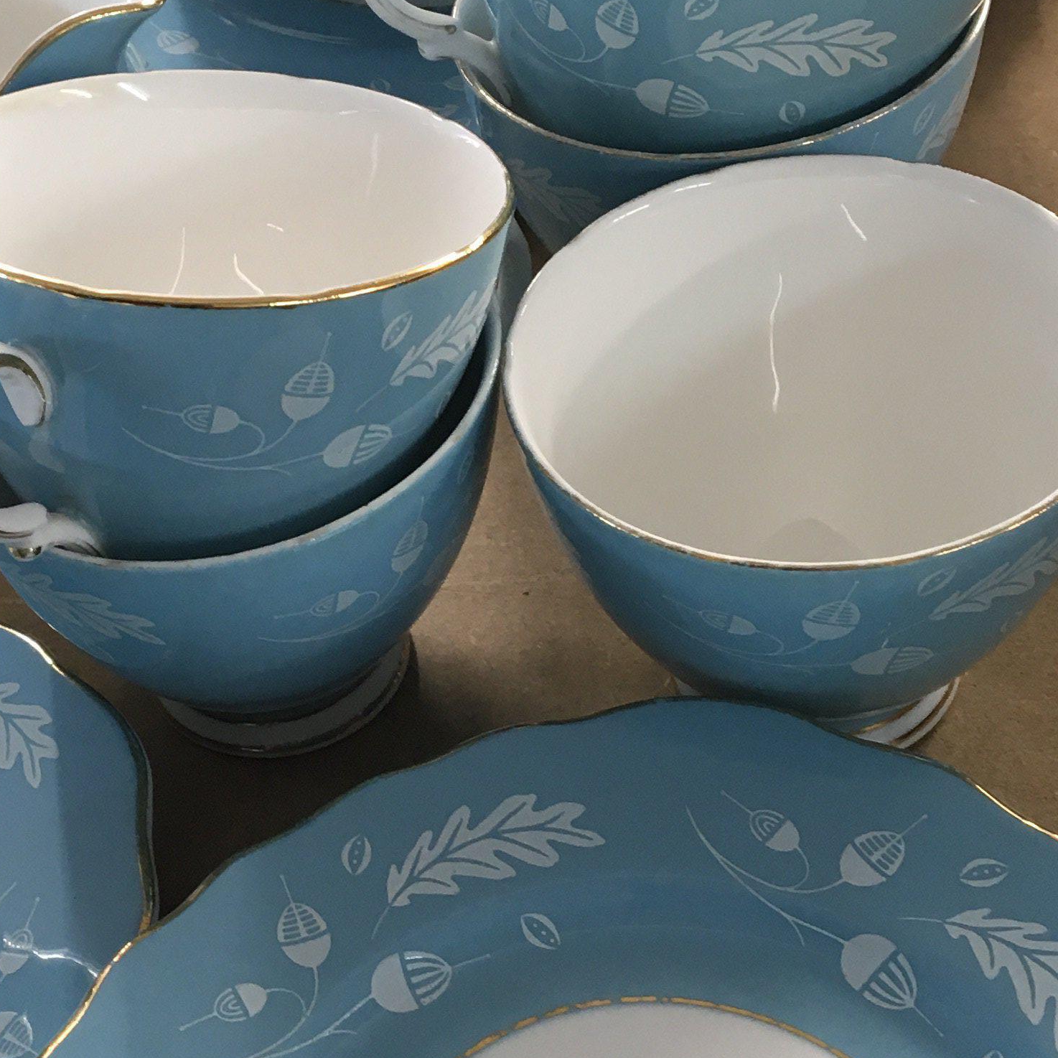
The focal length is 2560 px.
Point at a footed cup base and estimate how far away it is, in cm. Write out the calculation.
Position in the image: (880, 725)
Edges: (677, 687), (941, 722)
Apparent size = √((941 - 677)² + (722 - 687)²) = 266 px
Actual size ≈ 4.0 cm
Distance = focal length × actual size / apparent size = 2560 × 4.0 / 266 = 38.5 cm
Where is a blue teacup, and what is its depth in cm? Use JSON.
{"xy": [843, 427], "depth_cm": 41.0}
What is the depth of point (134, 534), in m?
0.351
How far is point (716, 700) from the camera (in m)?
0.351
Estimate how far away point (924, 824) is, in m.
0.338
